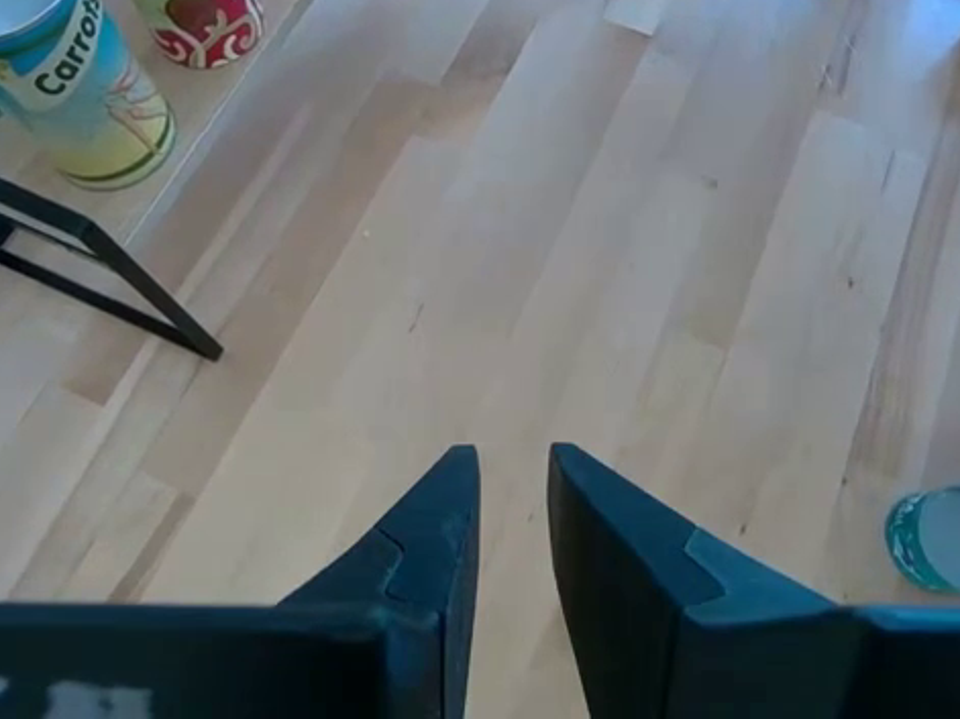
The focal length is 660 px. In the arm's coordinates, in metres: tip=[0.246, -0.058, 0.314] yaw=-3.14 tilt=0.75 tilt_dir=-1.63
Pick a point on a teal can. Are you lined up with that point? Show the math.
Teal can: at (958, 538)
Spot straight below the gripper: (434, 591)
Gap right in the picture ~ 0.308 m
Gap up in the picture ~ 0.027 m
Picture right, in the arm's axes = (cos(yaw), sin(yaw)) = (cos(-3.14), sin(-3.14)) = (-1.000, -0.002)
Picture up, in the arm's axes = (-sin(yaw), cos(yaw)) = (0.002, -1.000)
Move = gap right * picture right + gap up * picture up = 0.308 * (-1.000, -0.002) + 0.027 * (0.002, -1.000) = (-0.308, -0.028) m
Goal = tip + move = (0.246, -0.058) + (-0.308, -0.028) = (-0.062, -0.086) m
Length of the move = sqrt((-0.308)**2 + (-0.028)**2) = 0.309 m
Lined up (within 0.02 m)? 0.309 >= 0.02, so no
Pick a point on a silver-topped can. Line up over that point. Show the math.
Silver-topped can: at (35, 43)
Spot straight below the gripper: (434, 591)
Gap right in the picture ~ -0.169 m
Gap up in the picture ~ 0.190 m
Picture right, in the arm's axes = (cos(yaw), sin(yaw)) = (cos(-3.14), sin(-3.14)) = (-1.000, -0.002)
Picture up, in the arm's axes = (-sin(yaw), cos(yaw)) = (0.002, -1.000)
Move = gap right * picture right + gap up * picture up = -0.169 * (-1.000, -0.002) + 0.190 * (0.002, -1.000) = (0.169, -0.190) m
Goal = tip + move = (0.246, -0.058) + (0.169, -0.190) = (0.415, -0.248) m
Length of the move = sqrt(0.169**2 + (-0.190)**2) = 0.254 m
Lined up already (within 0.02 m)? 0.254 >= 0.02, so no
